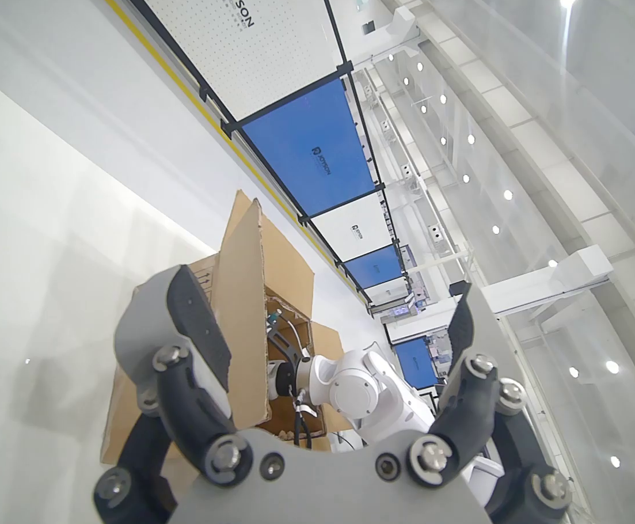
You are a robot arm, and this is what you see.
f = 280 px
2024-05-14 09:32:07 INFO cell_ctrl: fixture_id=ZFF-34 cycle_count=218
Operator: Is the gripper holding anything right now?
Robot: No, the jaws are apart with nothing between them.
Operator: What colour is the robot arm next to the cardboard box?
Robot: It's mostly white.
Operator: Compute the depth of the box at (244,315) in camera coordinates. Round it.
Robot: 0.3 meters.
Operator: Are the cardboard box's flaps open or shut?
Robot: The flaps are open.
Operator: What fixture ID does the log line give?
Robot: The fixture ID is ZFF-34.
